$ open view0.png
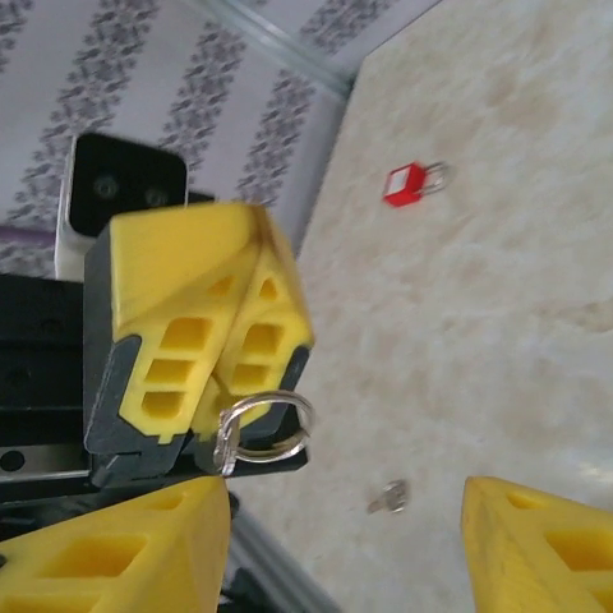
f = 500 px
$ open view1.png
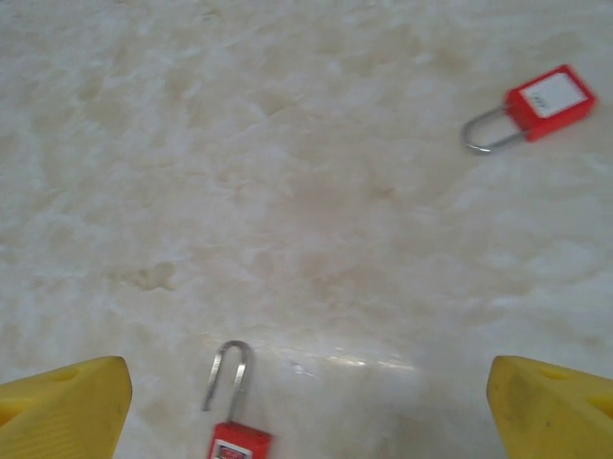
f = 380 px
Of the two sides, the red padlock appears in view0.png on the right.
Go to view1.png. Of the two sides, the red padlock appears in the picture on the right.
